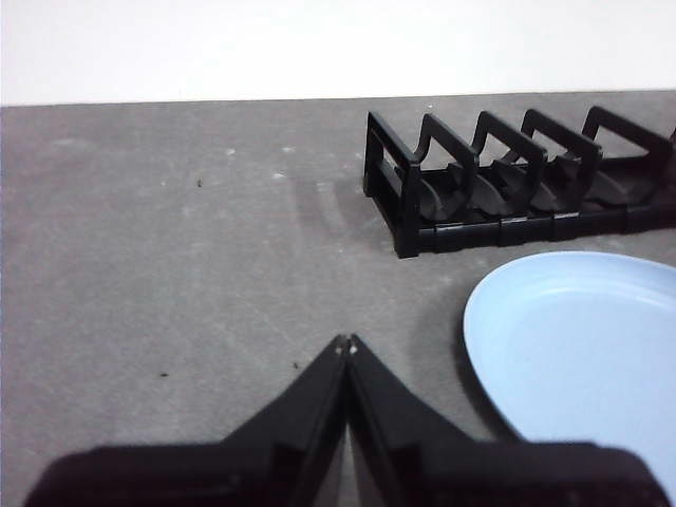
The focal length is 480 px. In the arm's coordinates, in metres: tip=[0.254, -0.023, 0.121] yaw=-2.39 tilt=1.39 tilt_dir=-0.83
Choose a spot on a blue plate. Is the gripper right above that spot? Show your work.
Blue plate: at (582, 350)
Spot straight below the gripper: below the image
Offset right in the image ~ 0.147 m
Offset up in the image ~ 0.117 m
Image right, in the arm's axes = (cos(yaw), sin(yaw)) = (cos(-2.39), sin(-2.39)) = (-0.731, -0.683)
Image up, in the arm's axes = (-sin(yaw), cos(yaw)) = (0.683, -0.731)
Move = offset right * image right + offset up * image up = 0.147 * (-0.731, -0.683) + 0.117 * (0.683, -0.731) = (-0.028, -0.186) m
Target = tip + move = (0.254, -0.023) + (-0.028, -0.186) = (0.226, -0.209) m
Length of the move = sqrt((-0.028)**2 + (-0.186)**2) = 0.188 m
Lined up (within 0.02 m)? 0.188 >= 0.02, so no
